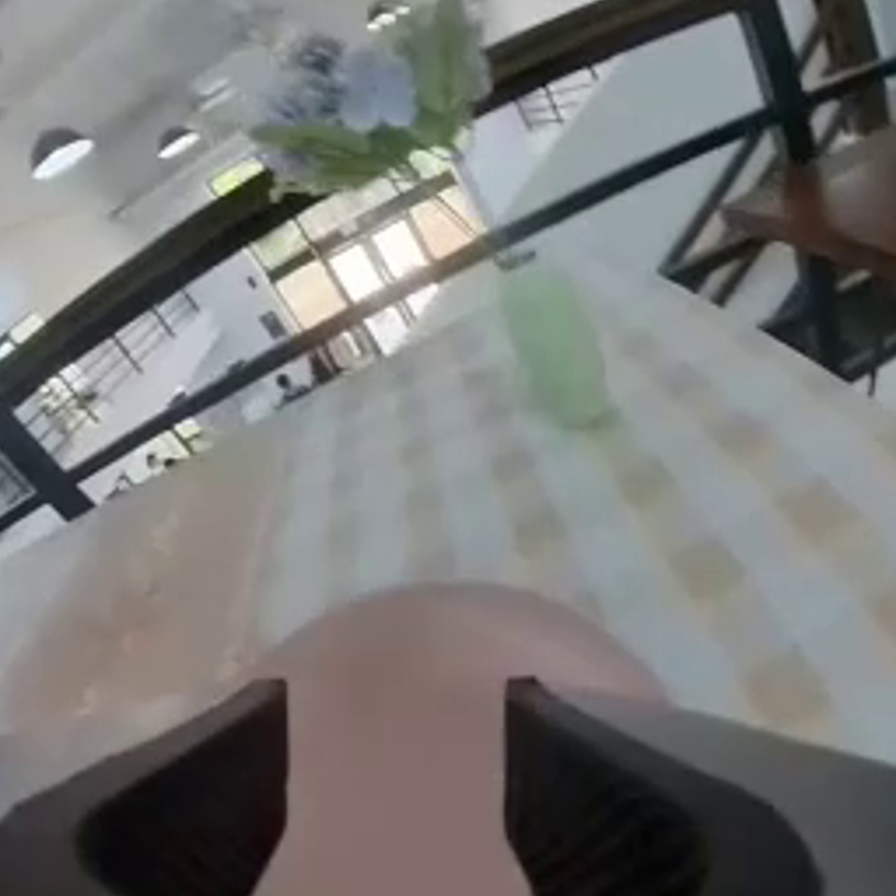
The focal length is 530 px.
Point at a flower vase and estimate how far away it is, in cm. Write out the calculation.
Position in the image: (547, 323)
Edge pixels: (517, 353), (598, 330)
Apparent size = √((598 - 517)² + (353 - 330)²) = 84 px
Real size ≈ 5.5 cm
Distance from the camera = focal length · real size / apparent size = 530 · 5.5 / 84 = 34.7 cm
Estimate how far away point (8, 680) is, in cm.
46.9
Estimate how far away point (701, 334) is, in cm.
37.2
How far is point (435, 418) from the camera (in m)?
0.475
